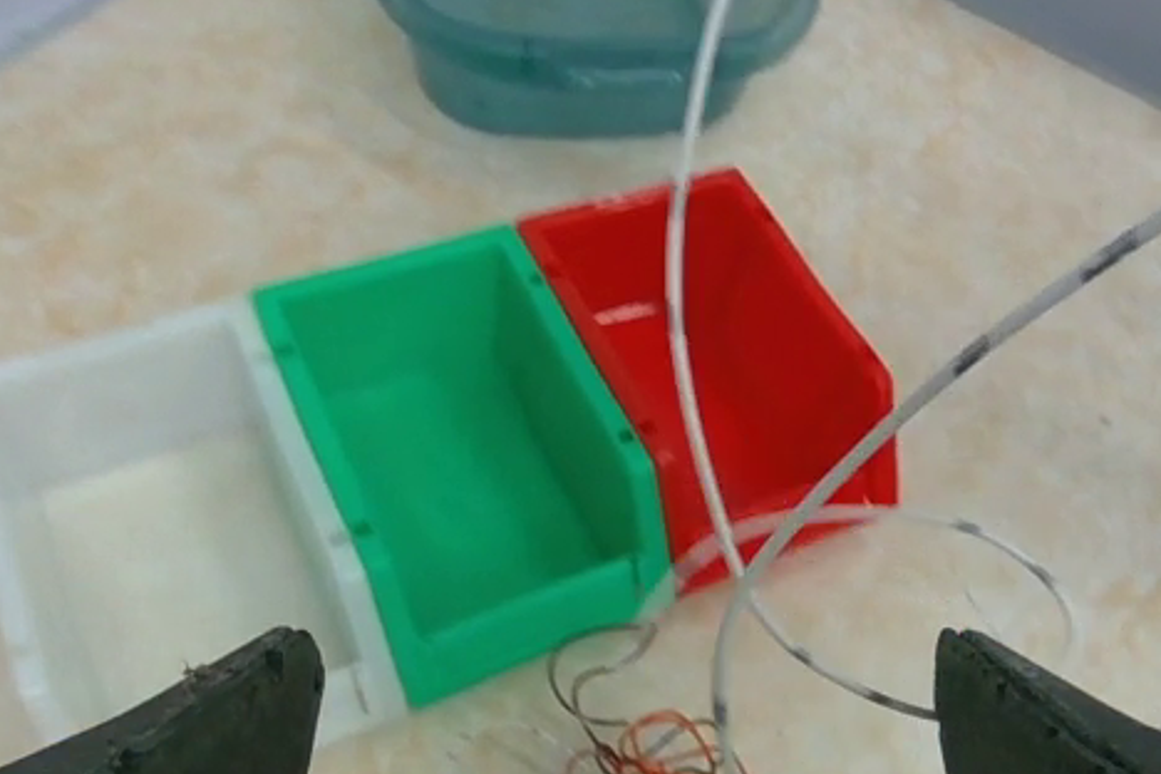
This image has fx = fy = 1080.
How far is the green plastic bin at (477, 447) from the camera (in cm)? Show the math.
Actual size ≈ 18.2 cm
Edge pixels: (400, 253), (554, 645)
Size in pixels = √((554 − 400)² + (645 − 253)²) = 421 px
Distance from the camera = focal length × actual size ÷ size in pixels = 1080 × 18.2 ÷ 421 = 46.7 cm
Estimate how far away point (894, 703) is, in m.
0.482
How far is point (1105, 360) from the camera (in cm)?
60.4
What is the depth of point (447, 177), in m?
0.599
